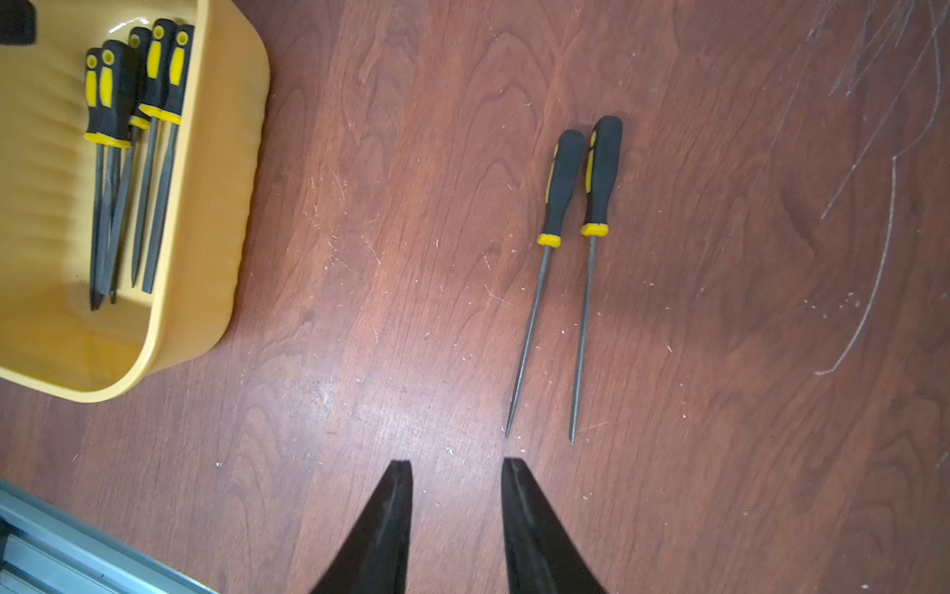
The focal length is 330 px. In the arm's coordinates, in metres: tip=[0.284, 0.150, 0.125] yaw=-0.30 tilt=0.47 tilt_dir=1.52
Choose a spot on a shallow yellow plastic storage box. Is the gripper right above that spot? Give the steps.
Shallow yellow plastic storage box: pixel (77, 353)
Where the gripper would land: (484, 376)
Gap right in the image ≈ -0.263 m
Gap up in the image ≈ 0.009 m
Image right, in the arm's axes = (cos(yaw), sin(yaw)) = (cos(-0.30), sin(-0.30)) = (0.955, -0.296)
Image up, in the arm's axes = (-sin(yaw), cos(yaw)) = (0.296, 0.955)
Move = gap right · image right + gap up · image up = -0.263 · (0.955, -0.296) + 0.009 · (0.296, 0.955) = (-0.249, 0.086) m
New position = tip + move = (0.284, 0.150) + (-0.249, 0.086) = (0.035, 0.236) m
Length of the move = √((-0.249)² + 0.086²) = 0.263 m
Lined up (within 0.02 m)? 0.263 ≥ 0.02, so no
